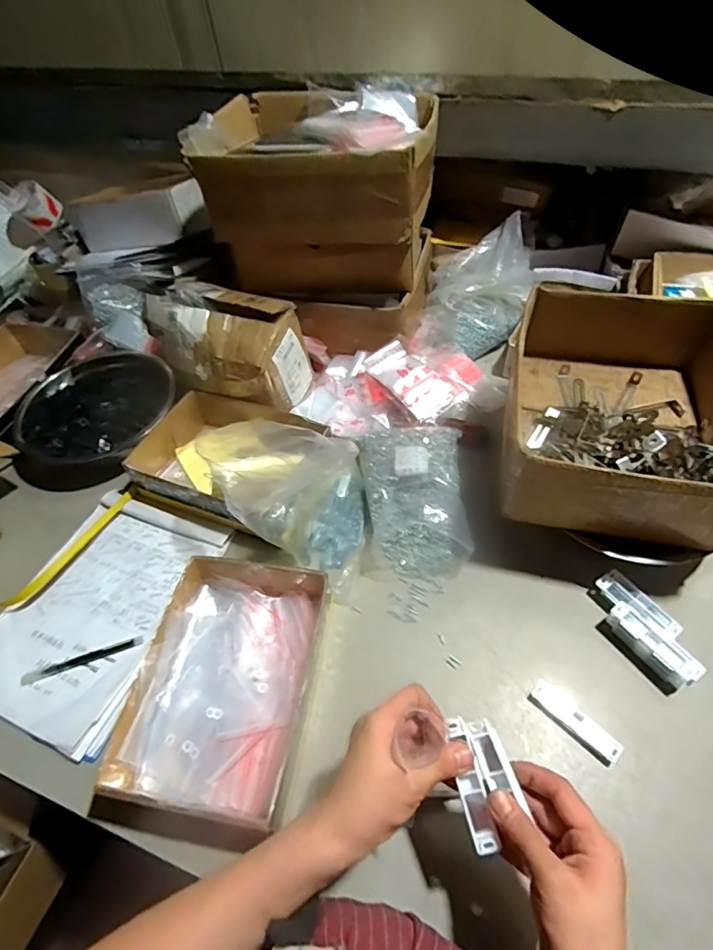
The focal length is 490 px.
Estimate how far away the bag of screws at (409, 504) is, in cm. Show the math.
Edges: (407, 427), (428, 582)
Physical size: about 21.4 cm
Apparent size = sqrt((428 - 407)^2 + (582 - 427)^2) = 156 px
Distance from the camera = focal length * physical size / apparent size = 490 * 21.4 / 156 = 67.2 cm
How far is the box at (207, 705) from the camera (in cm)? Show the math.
Edges: (249, 561), (179, 840)
Physical size: about 31.4 cm
Apparent size = sqrt((249 - 179)^2 + (840 - 561)^2) = 288 px
Distance from the camera = focal length * physical size / apparent size = 490 * 31.4 / 288 = 53.4 cm
